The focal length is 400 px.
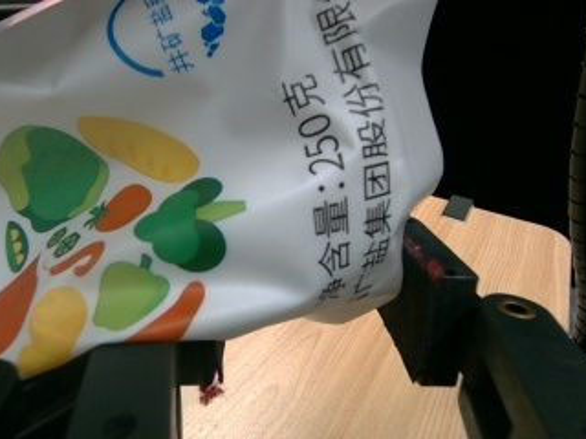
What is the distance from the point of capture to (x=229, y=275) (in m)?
0.067

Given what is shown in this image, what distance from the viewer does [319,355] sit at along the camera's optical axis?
0.241 m

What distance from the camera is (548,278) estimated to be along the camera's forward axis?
12.33 inches

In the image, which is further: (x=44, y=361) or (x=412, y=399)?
(x=412, y=399)

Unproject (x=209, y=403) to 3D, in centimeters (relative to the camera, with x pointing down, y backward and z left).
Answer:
(9.8, -20.7, 4.4)

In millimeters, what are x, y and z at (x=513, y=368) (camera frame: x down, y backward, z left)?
(22, -60, -32)

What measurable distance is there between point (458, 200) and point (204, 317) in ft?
1.272

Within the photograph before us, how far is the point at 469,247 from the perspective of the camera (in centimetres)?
34.2

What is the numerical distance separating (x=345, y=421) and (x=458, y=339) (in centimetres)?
15.3

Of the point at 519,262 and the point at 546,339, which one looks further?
the point at 519,262

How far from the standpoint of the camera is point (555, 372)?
59 millimetres

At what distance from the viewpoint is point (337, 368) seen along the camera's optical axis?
0.234 metres

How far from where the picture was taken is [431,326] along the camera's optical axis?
0.075 metres

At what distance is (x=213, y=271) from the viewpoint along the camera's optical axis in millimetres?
66

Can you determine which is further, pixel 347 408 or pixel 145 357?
pixel 347 408

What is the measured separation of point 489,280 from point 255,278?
0.946ft

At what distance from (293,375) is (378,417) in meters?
0.049

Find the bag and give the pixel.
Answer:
[151, 183]
